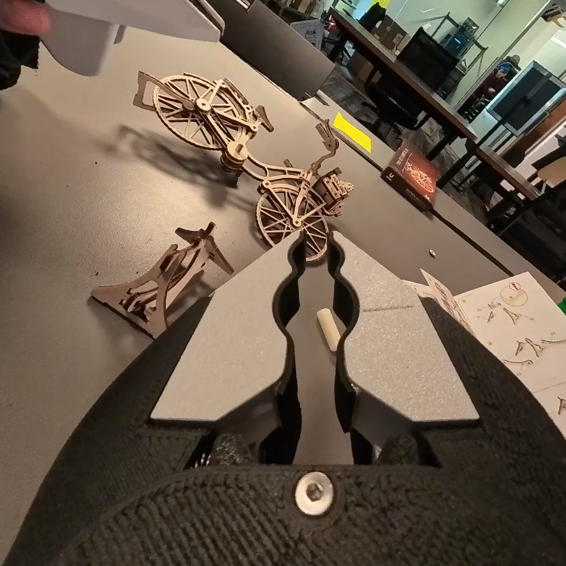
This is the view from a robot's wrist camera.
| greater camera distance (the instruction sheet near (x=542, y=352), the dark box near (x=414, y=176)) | The dark box |
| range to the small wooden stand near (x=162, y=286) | 15.6 cm |
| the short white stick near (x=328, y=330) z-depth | 21.3 cm |
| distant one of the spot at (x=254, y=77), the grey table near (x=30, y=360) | The spot at (x=254, y=77) |
